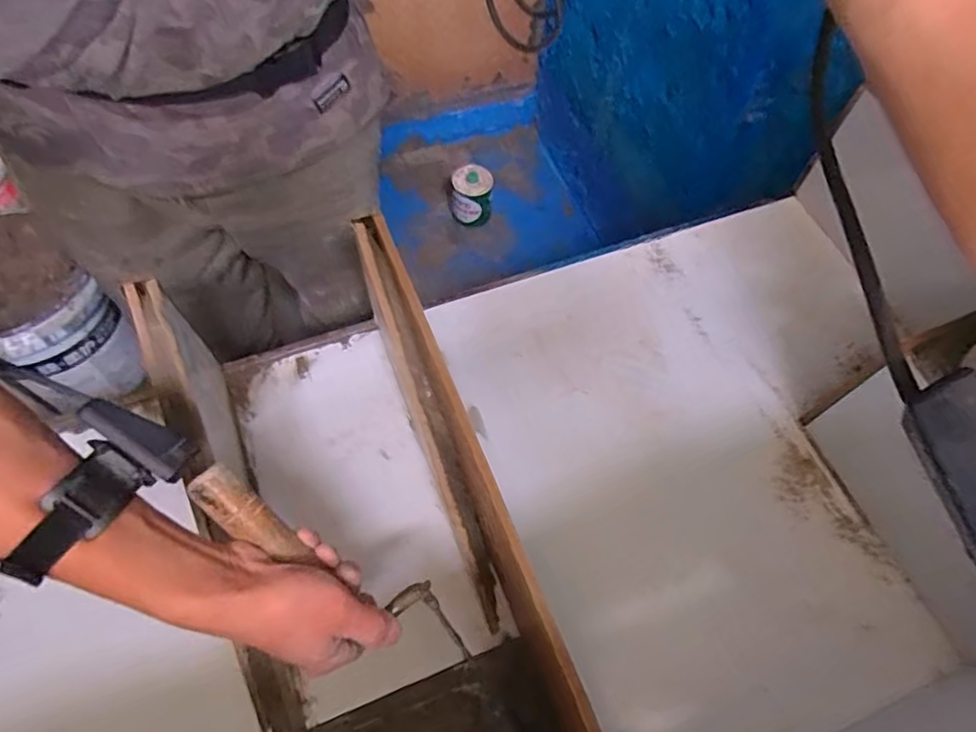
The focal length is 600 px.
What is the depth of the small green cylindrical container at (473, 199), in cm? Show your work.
Edges: (470, 163), (470, 227)
Actual span ≈ 16.0 cm
Apparent span = 227 - 163 = 64 px
Distance from the camera = focal length × actual span / apparent span = 600 × 16.0 / 64 = 150.0 cm
